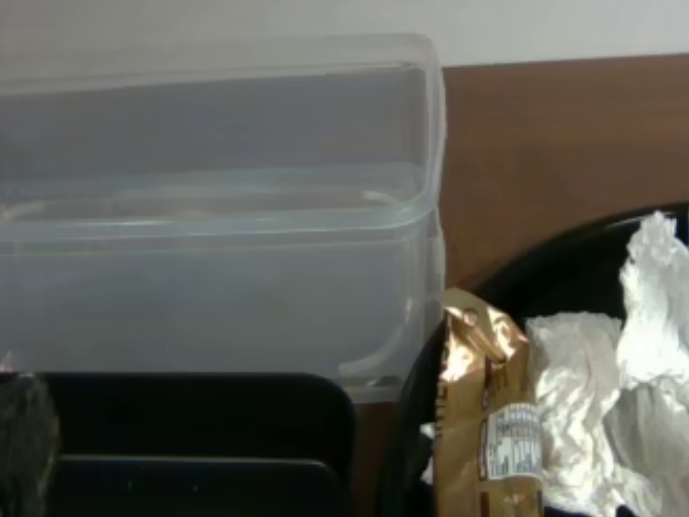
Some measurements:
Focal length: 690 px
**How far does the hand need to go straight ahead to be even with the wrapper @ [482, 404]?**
around 13 centimeters

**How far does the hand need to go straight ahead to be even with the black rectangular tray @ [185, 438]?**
around 13 centimeters

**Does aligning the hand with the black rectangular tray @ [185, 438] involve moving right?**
no

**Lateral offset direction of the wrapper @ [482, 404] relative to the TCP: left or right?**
right

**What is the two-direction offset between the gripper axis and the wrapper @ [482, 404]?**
4 centimeters to the right; 13 centimeters down

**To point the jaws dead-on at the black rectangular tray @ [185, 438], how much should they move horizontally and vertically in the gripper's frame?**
9 centimeters to the left; 15 centimeters down

